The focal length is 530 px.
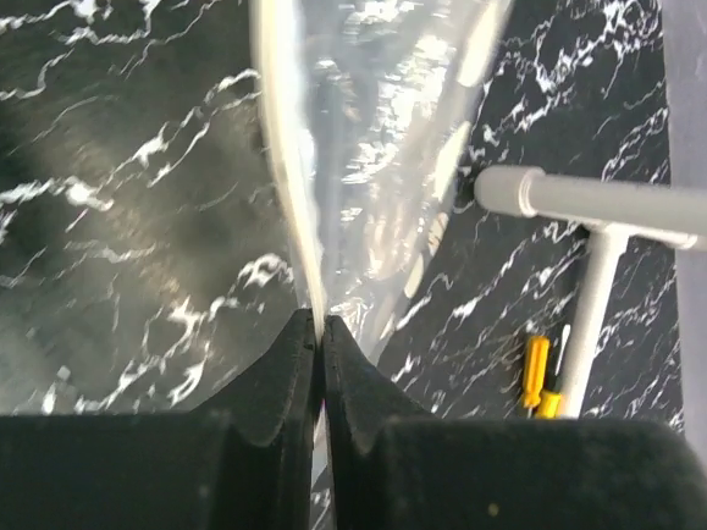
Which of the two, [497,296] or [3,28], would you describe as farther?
[497,296]

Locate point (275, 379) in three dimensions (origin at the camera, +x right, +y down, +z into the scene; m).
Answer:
(-0.014, 0.021, 0.096)

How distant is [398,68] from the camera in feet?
1.151

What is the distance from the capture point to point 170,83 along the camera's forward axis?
0.240m

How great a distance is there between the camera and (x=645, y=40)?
53.0cm

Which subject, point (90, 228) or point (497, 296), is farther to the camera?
point (497, 296)

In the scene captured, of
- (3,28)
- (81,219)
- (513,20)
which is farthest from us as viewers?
(513,20)

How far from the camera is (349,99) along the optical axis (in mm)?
345

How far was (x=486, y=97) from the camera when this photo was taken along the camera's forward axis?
15.48 inches

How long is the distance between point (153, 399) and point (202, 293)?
6.0cm

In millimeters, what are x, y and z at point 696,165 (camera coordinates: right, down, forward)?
(364, -106, 573)

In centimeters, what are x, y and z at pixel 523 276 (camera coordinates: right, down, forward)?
(14.9, 1.0, 47.2)

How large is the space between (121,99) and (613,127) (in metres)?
0.467

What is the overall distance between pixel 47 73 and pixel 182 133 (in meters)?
0.062

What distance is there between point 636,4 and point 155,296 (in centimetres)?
51.1

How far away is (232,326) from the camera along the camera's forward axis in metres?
0.289

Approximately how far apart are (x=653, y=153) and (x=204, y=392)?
0.541 meters

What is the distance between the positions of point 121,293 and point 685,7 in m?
0.554

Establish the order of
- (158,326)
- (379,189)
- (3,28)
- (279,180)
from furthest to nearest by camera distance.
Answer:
(379,189) → (279,180) → (158,326) → (3,28)

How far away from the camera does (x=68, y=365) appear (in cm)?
23.6

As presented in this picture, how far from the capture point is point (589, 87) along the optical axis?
482 millimetres

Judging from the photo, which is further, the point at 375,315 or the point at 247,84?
the point at 375,315

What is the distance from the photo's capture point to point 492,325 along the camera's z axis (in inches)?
17.95
